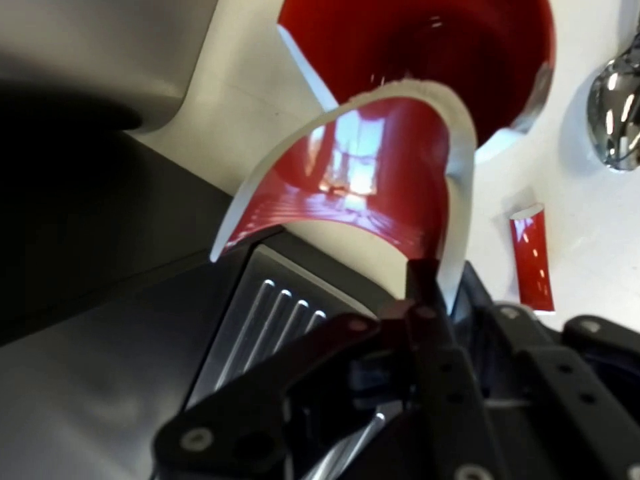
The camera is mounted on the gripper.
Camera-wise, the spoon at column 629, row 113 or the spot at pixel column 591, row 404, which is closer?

The spot at pixel column 591, row 404 is nearer the lens.

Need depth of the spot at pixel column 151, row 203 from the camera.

25.1 cm, roughly.

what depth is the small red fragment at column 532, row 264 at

Estimated at 24.6 cm.

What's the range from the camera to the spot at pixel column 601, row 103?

I'd estimate 21.5 cm.

